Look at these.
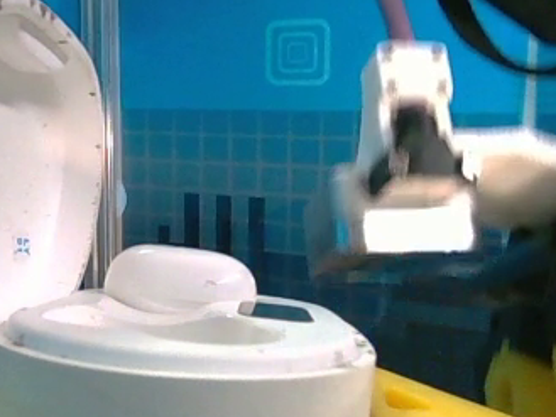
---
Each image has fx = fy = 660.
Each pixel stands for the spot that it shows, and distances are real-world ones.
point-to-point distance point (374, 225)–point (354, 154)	23.6 in
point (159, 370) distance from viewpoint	2.0 in
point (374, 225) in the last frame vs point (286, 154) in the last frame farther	Point (286, 154) in the last frame
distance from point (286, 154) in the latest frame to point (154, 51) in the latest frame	8.4 in
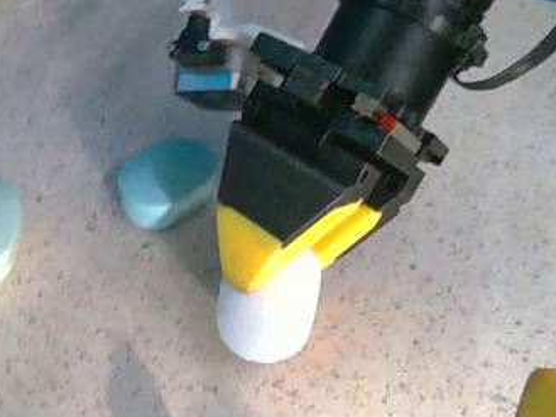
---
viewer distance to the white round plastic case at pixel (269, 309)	11.6 in
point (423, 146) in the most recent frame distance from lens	11.6 in
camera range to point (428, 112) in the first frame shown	7.1 in
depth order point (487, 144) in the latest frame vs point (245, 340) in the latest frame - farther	Point (487, 144) in the latest frame
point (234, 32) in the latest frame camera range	12.0 in
